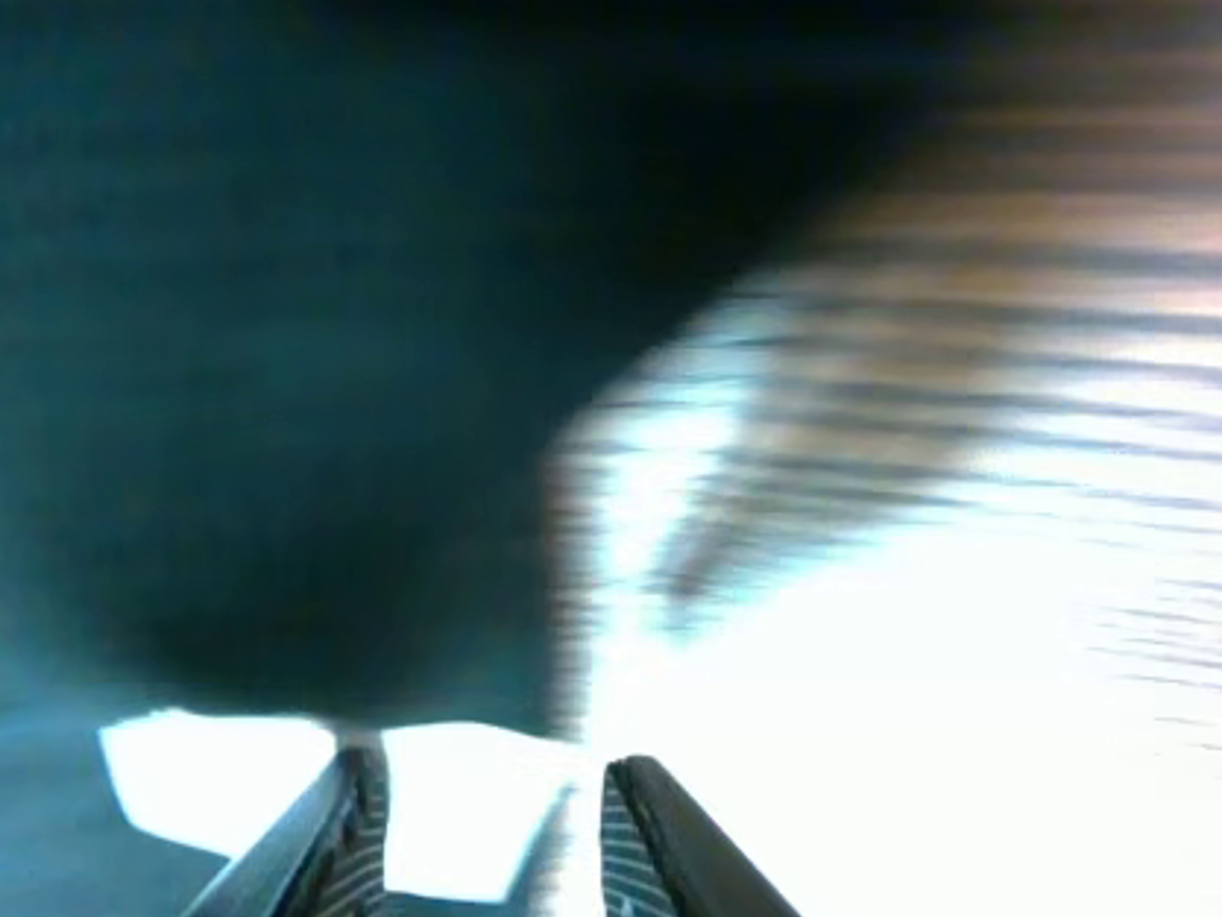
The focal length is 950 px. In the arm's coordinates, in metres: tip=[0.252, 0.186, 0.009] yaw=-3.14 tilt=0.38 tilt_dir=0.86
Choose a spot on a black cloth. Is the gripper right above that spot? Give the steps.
Black cloth: at (124, 253)
Where the gripper would land: (524, 679)
Offset right in the image ≈ -0.037 m
Offset up in the image ≈ 0.048 m
Image right, in the arm's axes = (cos(yaw), sin(yaw)) = (cos(-3.14), sin(-3.14)) = (-1.000, -0.002)
Image up, in the arm's axes = (-sin(yaw), cos(yaw)) = (0.002, -1.000)
Move = offset right × image right + offset up × image up = -0.037 × (-1.000, -0.002) + 0.048 × (0.002, -1.000) = (0.037, -0.048) m
Target = tip + move = (0.252, 0.186) + (0.037, -0.048) = (0.289, 0.138) m
Distance to move = √(0.037² + (-0.048)²) = 0.061 m
Lined up (within 0.02 m)? 0.061 ≥ 0.02, so no
